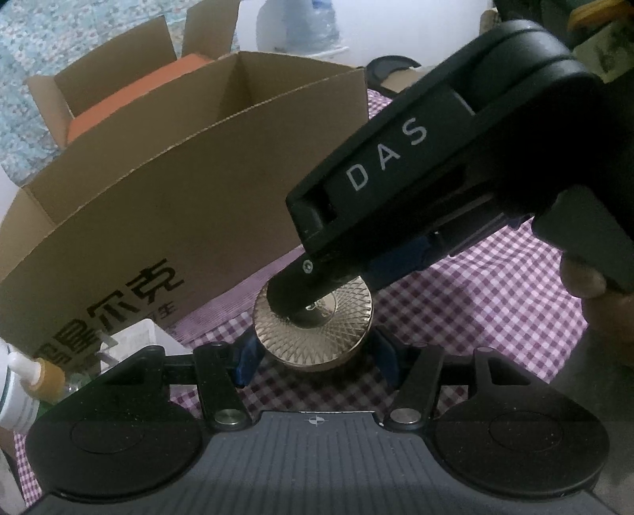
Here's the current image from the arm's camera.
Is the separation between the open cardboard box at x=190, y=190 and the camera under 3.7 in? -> No
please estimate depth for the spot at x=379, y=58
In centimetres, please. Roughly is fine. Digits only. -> 145
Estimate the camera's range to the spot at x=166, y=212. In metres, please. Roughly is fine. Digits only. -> 0.14
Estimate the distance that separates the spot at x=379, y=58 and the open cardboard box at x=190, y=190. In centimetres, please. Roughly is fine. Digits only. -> 181
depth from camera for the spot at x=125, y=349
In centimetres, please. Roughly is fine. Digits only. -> 12
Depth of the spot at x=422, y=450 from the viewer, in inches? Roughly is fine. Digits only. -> 2
